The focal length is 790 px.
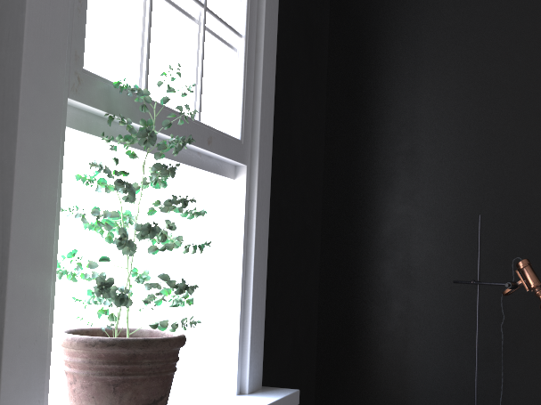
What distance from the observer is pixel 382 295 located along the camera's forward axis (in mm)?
4836

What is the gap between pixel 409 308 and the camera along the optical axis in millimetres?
4774

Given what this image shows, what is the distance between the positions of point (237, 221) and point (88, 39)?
4.32 ft

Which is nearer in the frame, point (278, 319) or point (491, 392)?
point (278, 319)

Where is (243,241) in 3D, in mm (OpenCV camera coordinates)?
(-115, 170, 3422)

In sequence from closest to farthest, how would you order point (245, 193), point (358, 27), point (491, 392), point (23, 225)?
point (23, 225) < point (245, 193) < point (491, 392) < point (358, 27)

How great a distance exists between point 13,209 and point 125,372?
57 centimetres

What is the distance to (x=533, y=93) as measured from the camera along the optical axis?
4650 millimetres

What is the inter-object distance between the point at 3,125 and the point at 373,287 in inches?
129

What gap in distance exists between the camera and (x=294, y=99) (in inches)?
175

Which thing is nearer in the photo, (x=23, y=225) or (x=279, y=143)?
(x=23, y=225)

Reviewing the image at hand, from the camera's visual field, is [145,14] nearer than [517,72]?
Yes

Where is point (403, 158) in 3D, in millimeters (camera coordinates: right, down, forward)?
(823, -270, 4868)

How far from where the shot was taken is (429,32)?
4.89m

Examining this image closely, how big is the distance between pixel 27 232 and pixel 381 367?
325 cm

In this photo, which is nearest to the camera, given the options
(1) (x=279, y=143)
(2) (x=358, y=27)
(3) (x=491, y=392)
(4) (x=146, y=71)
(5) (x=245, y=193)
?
(4) (x=146, y=71)

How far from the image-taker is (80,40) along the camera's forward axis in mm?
2218

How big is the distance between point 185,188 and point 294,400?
108cm

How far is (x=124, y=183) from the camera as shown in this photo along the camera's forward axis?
7.11 feet

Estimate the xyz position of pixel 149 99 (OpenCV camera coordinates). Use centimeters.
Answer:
(-35, -30, 230)

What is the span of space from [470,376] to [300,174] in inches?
61.5

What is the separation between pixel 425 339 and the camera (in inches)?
186

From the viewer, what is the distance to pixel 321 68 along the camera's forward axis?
495 cm
